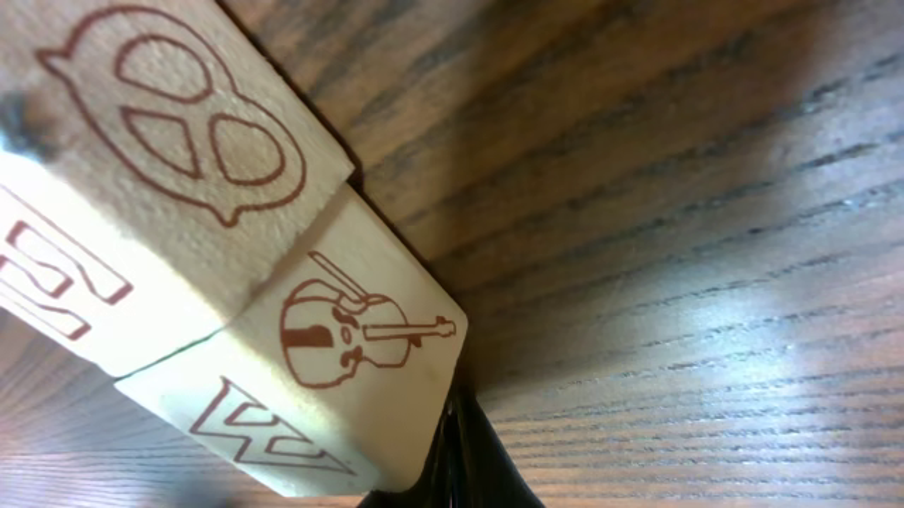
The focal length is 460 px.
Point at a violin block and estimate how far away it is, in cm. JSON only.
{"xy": [305, 392], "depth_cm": 5.0}
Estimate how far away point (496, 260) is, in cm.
6.9
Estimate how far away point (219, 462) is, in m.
0.16
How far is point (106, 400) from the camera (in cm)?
14.7
